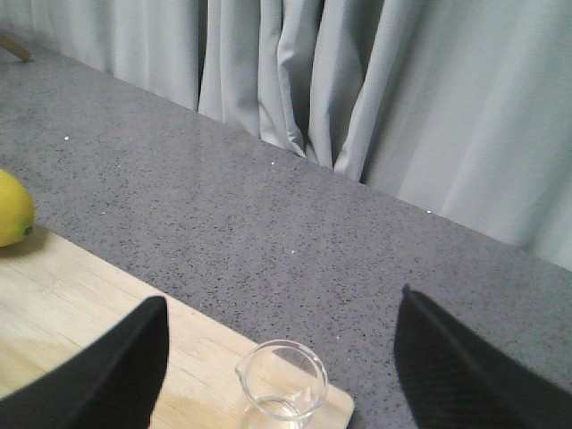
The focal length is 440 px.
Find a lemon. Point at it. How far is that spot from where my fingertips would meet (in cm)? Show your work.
Where the fingertips would meet: at (291, 323), depth ≈ 11.7 cm
Lemon: at (16, 205), depth ≈ 34.9 cm
Forward = object depth - fingertip depth = 34.9 - 11.7 = 23.2 cm
Right of the fingertips ≈ -21.6 cm
Down from the fingertips ≈ -3.2 cm
Total distance = sqrt(forward^2 + right^2 + down^2) = sqrt(23.2^2 + (-21.6)^2 + (-3.2)^2) = 31.9 cm
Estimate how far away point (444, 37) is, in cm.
48.8
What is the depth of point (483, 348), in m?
0.087
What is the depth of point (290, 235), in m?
0.478
